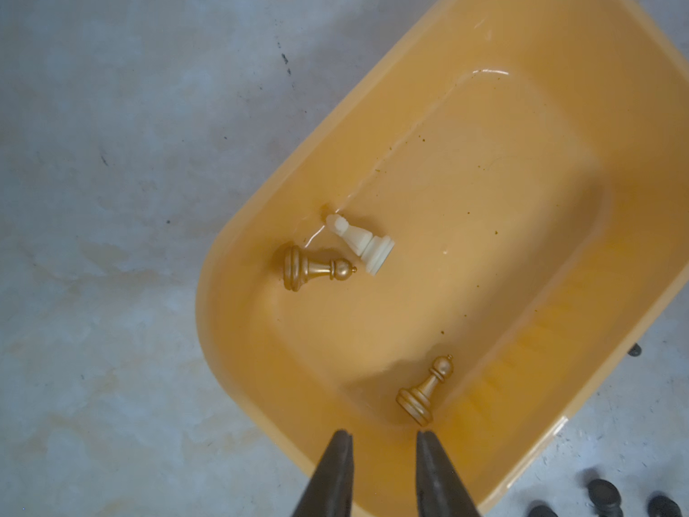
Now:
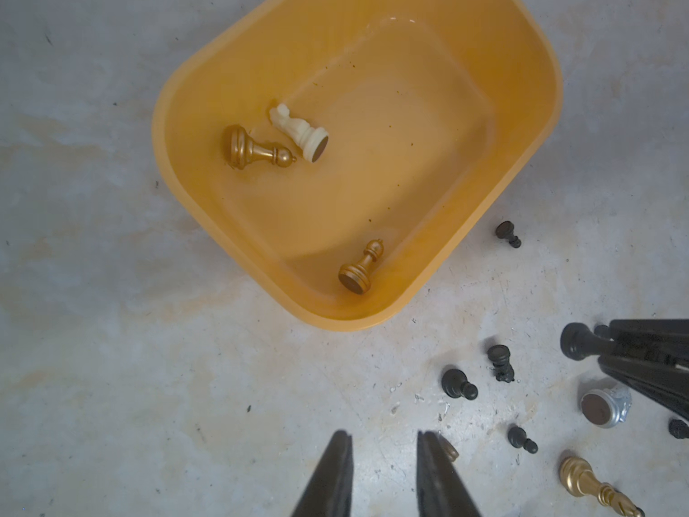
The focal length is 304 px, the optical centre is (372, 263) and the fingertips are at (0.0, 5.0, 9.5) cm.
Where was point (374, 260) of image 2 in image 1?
[441, 383]
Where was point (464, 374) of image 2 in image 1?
[555, 515]
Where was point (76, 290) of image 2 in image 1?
[143, 422]
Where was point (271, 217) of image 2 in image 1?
[328, 337]
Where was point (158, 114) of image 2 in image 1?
[203, 276]
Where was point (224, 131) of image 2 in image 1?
[276, 251]
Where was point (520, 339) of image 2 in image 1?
[632, 470]
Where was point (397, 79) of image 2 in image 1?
[479, 149]
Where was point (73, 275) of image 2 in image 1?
[139, 407]
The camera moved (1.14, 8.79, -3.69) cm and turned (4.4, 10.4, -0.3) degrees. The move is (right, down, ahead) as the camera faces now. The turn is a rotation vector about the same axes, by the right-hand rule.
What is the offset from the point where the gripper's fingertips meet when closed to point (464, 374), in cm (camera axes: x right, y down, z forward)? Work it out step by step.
Match in image 1: (555, 515)
Lens distortion: small
With the camera's turn undone = (555, 515) rotated by (-4.4, -10.4, 0.3) degrees = (494, 533)
Shift in y = 533 - 374 = 159 px
Pixels from centre = 533 - 263 = 270 px
Depth = (focal length · move down - pixels from centre · move ahead) / shift = (304 · 8.79 - 270 · (-3.69)) / 159 = (2672.16 - (-996.3)) / 159 = 3668.46 / 159 = 23.1 cm
Right of the camera ≈ 7.0 cm
Down from the camera ≈ 7.9 cm
From the fingertips = (right, down, depth) - fingertips = (7.0, 7.9, 23.1) - (0.0, 5.0, 9.5) = (7.0, 2.9, 13.6) cm
Between the fingers? no
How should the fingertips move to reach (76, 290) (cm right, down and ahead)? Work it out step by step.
Match in image 1: (143, 422)
Lens distortion: small
With the camera's turn undone = (143, 422) rotated by (-4.4, -10.4, 0.3) degrees = (24, 485)
Shift in y = 485 - 290 = 195 px
Pixels from centre = 485 - 263 = 222 px
Depth = (focal length · move down - pixels from centre · move ahead) / shift = (304 · 8.79 - 222 · (-3.69)) / 195 = (2672.16 - (-819.18)) / 195 = 3491.34 / 195 = 17.9 cm
Right of the camera ≈ -17.5 cm
Down from the camera ≈ 1.4 cm
From the fingertips = (right, down, depth) - fingertips = (-17.5, 1.4, 17.9) - (0.0, 5.0, 9.5) = (-17.5, -3.6, 8.4) cm
Between the fingers? no
